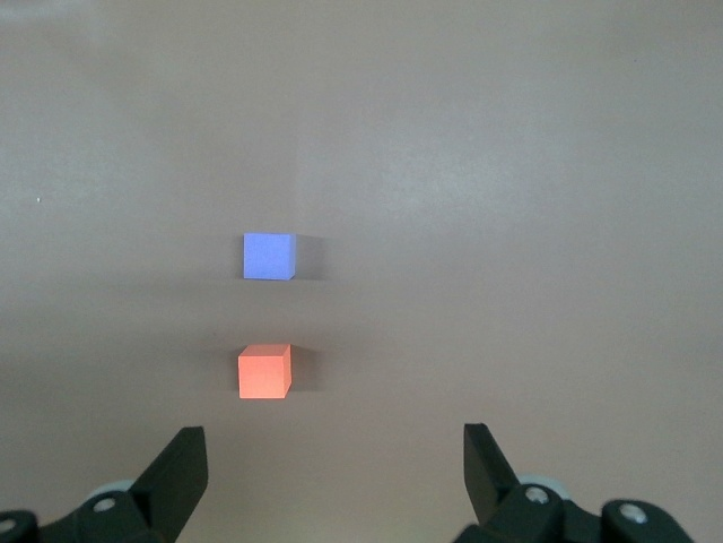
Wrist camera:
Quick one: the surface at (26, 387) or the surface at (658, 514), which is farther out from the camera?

surface at (26, 387)

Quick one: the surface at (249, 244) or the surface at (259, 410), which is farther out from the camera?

surface at (259, 410)

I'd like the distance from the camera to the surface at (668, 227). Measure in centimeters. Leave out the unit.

63

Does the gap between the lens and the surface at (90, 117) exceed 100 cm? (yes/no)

no

